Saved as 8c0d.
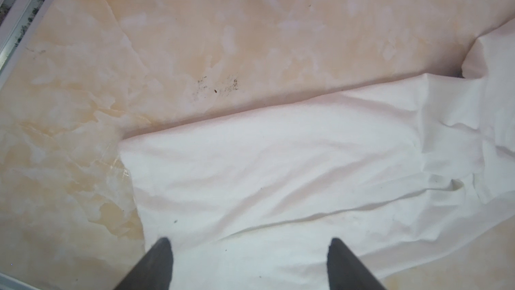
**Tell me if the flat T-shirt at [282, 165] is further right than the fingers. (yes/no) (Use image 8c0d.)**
yes

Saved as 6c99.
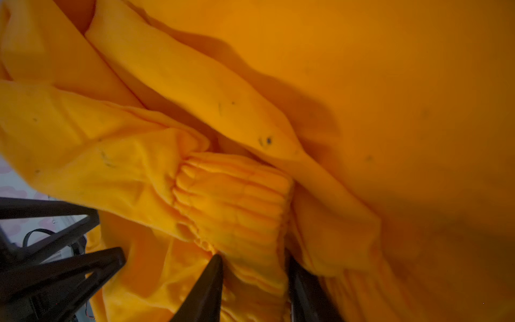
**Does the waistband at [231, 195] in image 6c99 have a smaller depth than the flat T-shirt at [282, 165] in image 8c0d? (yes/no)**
yes

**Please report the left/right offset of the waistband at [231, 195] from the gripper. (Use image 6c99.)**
left: 0.9 centimetres

